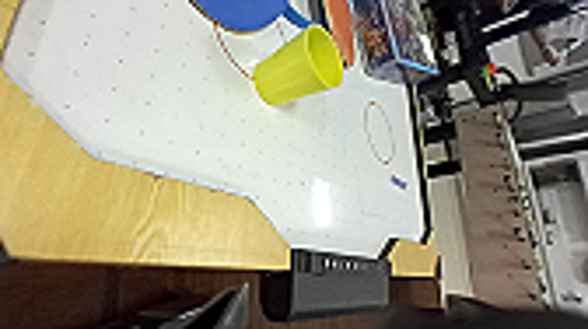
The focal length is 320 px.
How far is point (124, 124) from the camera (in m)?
0.24
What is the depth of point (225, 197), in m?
0.28
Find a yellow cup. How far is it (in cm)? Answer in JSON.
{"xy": [299, 71], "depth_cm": 33.4}
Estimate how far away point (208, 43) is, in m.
0.33
